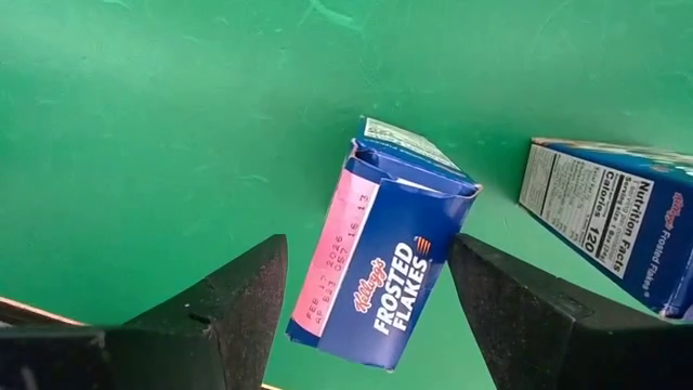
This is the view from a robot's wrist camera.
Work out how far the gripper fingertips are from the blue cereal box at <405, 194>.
about 0.9 in
